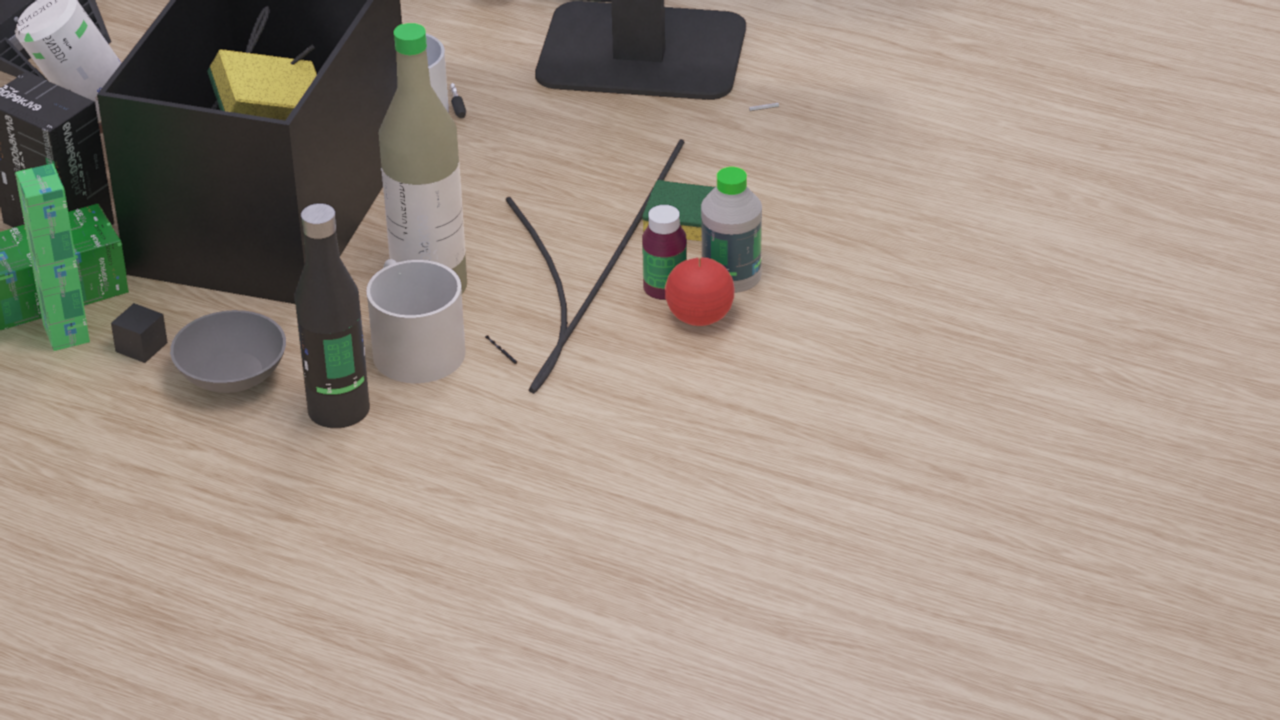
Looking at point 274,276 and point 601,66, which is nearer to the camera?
point 274,276

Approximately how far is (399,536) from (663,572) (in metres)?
0.25

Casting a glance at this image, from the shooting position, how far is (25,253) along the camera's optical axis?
2971 mm

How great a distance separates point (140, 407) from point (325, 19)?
505 mm

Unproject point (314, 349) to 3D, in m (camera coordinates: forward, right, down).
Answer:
(2.799, -0.303, -0.010)

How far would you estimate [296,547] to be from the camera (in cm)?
272.7

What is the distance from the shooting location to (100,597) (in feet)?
8.79

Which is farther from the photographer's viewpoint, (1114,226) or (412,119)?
(1114,226)

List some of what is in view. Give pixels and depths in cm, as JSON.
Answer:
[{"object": "sponge", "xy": [259, 83], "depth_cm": 300.3}, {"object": "box", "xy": [53, 256], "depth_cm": 288.8}]

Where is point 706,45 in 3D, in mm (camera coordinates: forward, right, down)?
(3342, 74, -350)

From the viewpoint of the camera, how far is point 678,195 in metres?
3.10

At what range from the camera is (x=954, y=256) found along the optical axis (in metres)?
3.05

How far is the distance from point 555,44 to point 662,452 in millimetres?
697

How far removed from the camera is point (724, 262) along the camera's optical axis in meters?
2.98

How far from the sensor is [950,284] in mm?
3012

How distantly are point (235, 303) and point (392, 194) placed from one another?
0.21m

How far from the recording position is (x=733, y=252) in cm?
297.6

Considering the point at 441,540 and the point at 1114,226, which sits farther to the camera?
the point at 1114,226
